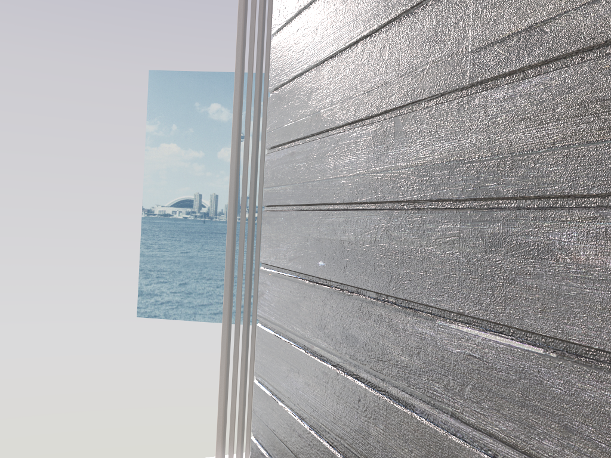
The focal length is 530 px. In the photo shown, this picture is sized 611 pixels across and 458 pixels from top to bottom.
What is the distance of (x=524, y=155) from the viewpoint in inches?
20.0

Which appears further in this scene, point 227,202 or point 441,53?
point 227,202

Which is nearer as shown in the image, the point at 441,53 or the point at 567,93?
the point at 567,93

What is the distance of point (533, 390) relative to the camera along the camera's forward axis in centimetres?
49

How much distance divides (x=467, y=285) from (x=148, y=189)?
32.4m

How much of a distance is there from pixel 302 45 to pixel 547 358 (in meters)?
0.75

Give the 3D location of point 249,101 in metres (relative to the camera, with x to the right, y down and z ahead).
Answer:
(-0.17, -0.39, 1.63)

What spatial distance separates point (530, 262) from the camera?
496 mm

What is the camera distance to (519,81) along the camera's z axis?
517mm

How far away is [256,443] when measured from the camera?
3.76 ft

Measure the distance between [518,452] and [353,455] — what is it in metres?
0.33

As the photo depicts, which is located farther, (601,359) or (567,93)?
(567,93)

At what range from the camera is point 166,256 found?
31299mm

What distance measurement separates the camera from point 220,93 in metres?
31.0

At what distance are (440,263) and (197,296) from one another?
31.4 m

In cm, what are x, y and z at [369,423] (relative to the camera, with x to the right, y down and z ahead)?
(9, 27, 74)

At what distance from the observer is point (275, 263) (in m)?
1.09

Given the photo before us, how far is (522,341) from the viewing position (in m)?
0.50

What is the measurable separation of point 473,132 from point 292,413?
2.11 feet

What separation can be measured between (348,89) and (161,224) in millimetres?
31683

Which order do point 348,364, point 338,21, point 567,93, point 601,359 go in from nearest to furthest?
point 601,359
point 567,93
point 348,364
point 338,21

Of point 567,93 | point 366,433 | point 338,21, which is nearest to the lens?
point 567,93

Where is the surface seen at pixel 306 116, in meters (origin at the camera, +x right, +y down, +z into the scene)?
(0.00, -0.21, 0.98)
